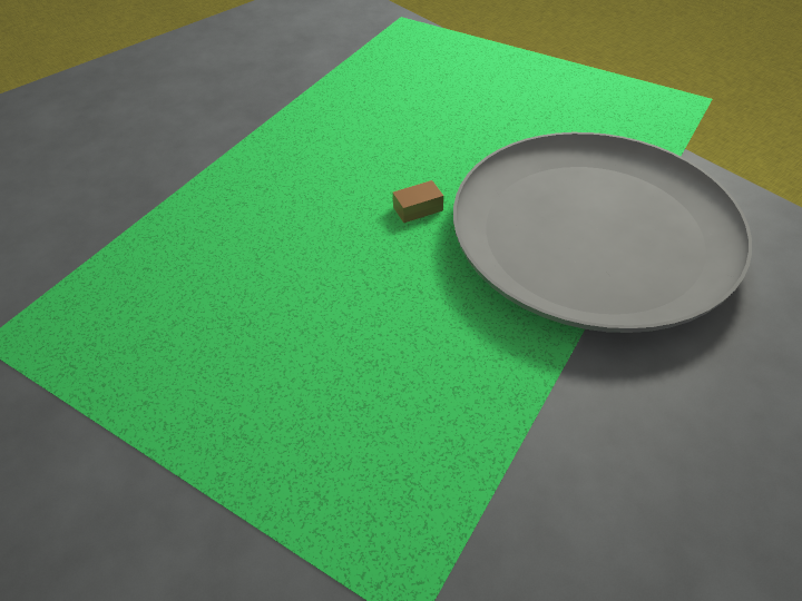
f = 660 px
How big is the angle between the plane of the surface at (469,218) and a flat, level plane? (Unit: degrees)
25 deg
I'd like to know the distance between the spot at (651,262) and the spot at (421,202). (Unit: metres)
0.209 m
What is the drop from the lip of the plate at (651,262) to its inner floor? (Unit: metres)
0.020 m
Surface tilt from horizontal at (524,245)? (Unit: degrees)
0 deg
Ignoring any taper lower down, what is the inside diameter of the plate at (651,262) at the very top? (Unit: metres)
0.248 m
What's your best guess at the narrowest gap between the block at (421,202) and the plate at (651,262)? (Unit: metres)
0.013 m
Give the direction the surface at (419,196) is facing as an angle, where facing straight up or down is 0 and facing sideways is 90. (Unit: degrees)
1 deg
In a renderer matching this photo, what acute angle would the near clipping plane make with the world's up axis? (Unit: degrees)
49 deg
